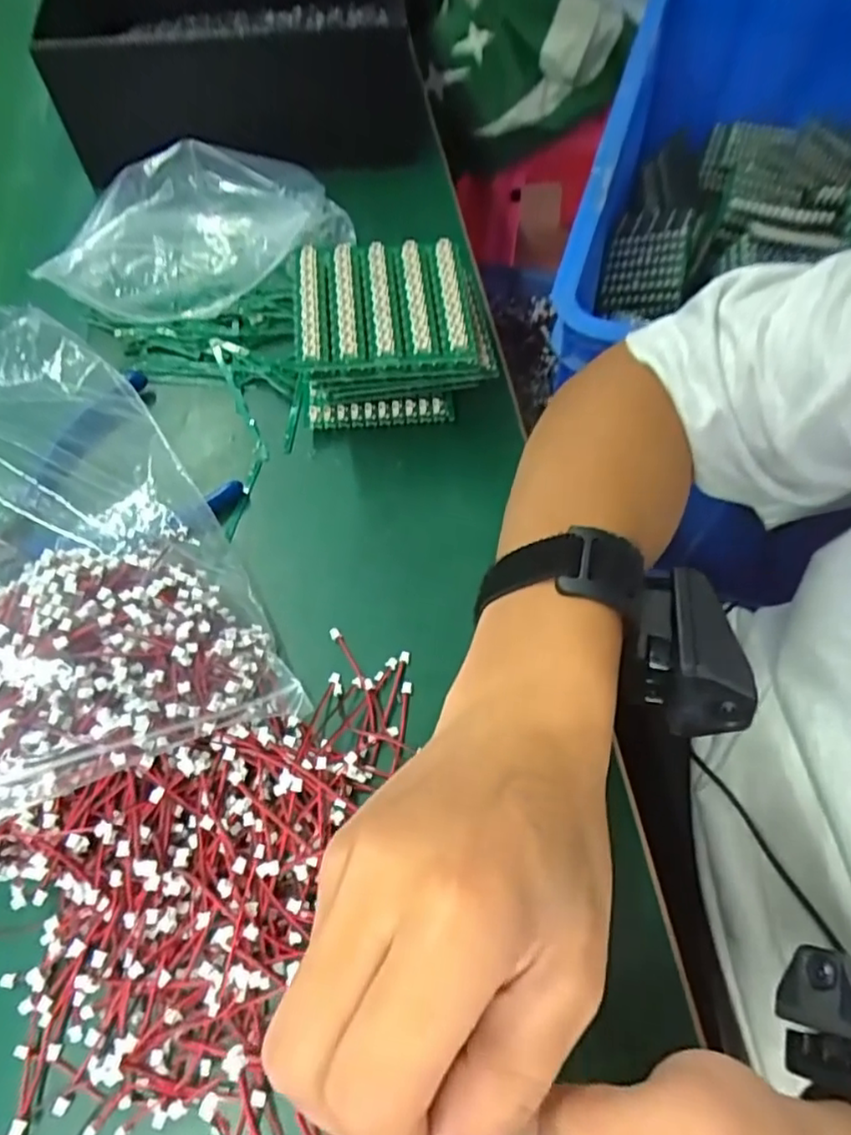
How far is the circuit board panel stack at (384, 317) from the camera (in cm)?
35.6
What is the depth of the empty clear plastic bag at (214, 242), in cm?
38.7
